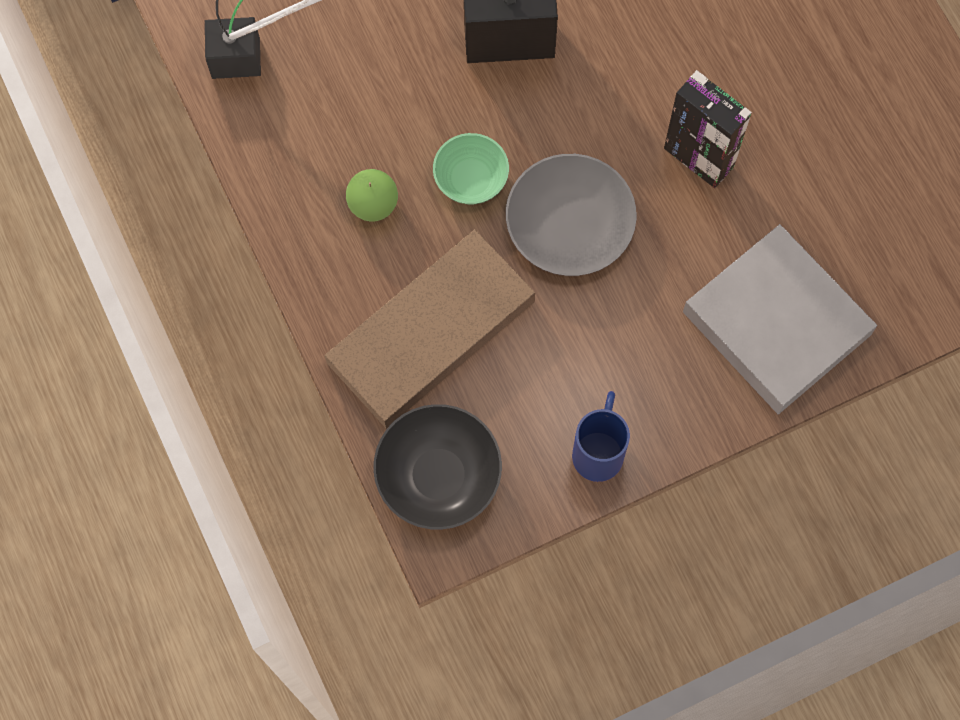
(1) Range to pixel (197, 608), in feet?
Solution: 10 feet
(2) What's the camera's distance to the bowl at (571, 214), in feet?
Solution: 8 feet
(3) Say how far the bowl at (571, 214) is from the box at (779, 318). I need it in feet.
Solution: 1 foot
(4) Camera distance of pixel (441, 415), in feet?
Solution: 8 feet
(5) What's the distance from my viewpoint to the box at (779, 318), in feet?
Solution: 8 feet
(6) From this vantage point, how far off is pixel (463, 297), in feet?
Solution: 8 feet
